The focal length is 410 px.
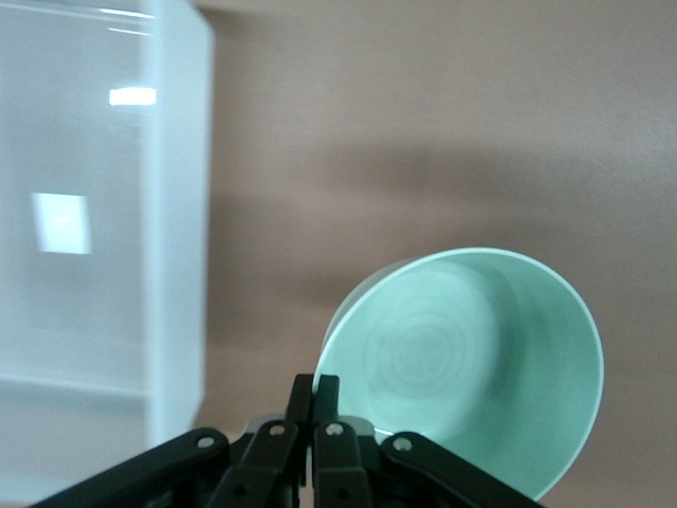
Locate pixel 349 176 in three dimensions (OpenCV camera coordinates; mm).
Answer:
(6, -59, 297)

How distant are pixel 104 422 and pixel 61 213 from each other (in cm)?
16.8

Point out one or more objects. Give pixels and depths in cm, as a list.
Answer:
- tilted bowl (465,354): 21.3 cm

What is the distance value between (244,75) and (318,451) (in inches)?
9.99

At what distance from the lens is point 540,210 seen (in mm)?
300

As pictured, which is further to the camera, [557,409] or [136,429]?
[136,429]

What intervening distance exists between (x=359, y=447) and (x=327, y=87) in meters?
0.237

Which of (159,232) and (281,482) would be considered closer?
(281,482)

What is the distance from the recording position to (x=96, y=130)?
11.48 inches

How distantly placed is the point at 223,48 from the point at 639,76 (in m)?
0.280

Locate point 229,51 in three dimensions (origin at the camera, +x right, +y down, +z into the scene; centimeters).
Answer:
(-7.6, -14.0, 27.5)

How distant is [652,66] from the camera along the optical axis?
10.68 inches

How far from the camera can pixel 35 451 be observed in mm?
291

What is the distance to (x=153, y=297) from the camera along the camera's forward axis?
22.3 centimetres

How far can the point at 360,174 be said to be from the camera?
29.6 centimetres

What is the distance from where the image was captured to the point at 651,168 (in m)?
0.289

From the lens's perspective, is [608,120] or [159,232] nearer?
[159,232]

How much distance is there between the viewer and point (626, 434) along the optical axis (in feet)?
1.152
